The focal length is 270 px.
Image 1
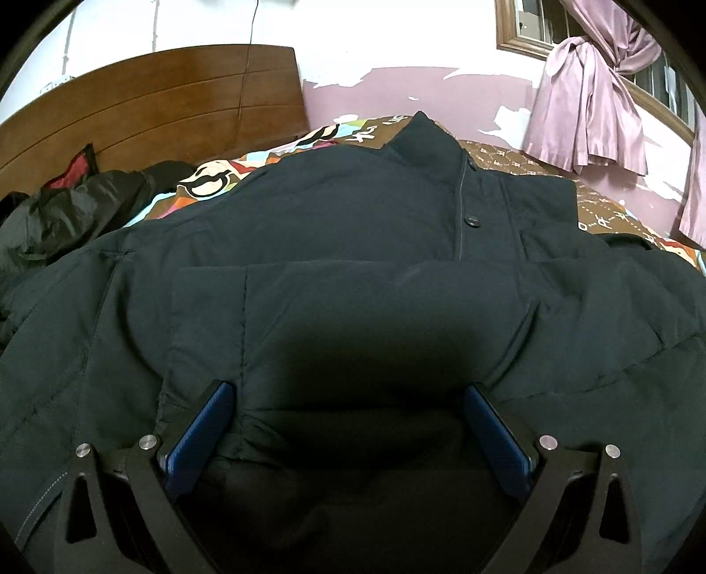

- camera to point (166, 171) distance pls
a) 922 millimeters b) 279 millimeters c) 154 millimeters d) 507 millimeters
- d)
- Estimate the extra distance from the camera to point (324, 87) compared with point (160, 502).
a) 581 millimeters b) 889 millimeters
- b)
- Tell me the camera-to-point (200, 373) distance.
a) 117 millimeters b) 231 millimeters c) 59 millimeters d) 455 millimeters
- a)
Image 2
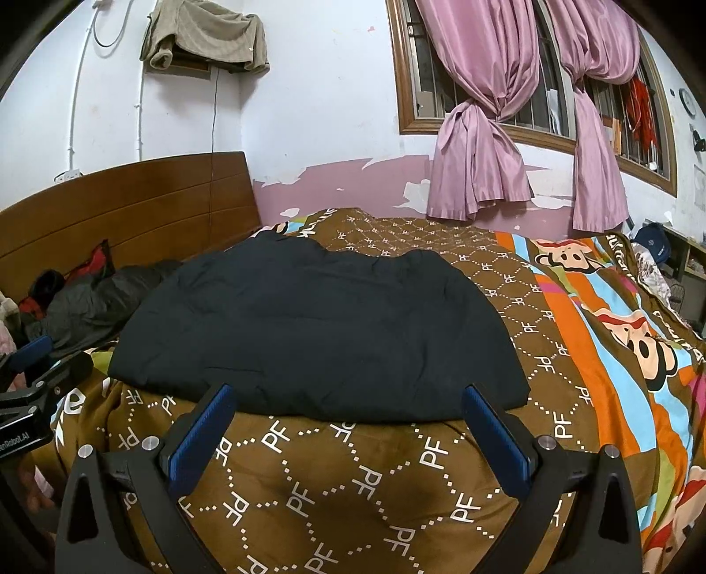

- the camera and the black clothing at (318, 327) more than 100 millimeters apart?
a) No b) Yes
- b)
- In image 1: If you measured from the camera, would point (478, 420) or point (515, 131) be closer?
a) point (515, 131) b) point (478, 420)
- b)
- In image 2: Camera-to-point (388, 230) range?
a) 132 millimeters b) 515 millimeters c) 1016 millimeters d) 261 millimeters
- c)
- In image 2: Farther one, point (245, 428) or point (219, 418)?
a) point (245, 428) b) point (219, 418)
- a)
